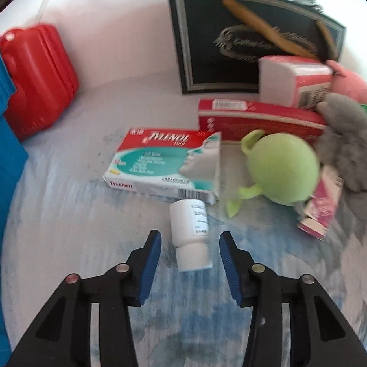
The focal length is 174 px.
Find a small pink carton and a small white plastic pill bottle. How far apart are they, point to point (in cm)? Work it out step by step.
Small pink carton: at (320, 208), depth ≈ 11.7 cm
Small white plastic pill bottle: at (190, 234), depth ≈ 11.5 cm
Gap in the image plane ≈ 11.3 cm
Depth gap = 11.7 - 11.5 = 0.2 cm
Distance = √(gap in the image plane² + depth gap²) = √(11.3² + 0.2²) = 11.3 cm
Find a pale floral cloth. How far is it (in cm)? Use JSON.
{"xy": [76, 225], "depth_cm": 14.7}
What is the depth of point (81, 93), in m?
0.310
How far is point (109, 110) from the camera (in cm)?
24.1
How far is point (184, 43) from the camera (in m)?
0.166
